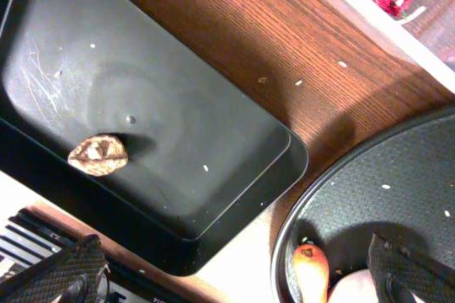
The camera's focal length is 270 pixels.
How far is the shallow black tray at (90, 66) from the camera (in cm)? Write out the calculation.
Physical size ≈ 17.7 cm
Opposite edges: (64, 208), (172, 37)
Apparent size = √((172 - 64)² + (208 - 37)²) = 202 px
Depth = focal length × physical size / apparent size = 270 × 17.7 / 202 = 23.7 cm
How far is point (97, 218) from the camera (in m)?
0.252
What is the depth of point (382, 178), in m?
0.245
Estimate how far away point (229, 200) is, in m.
0.269
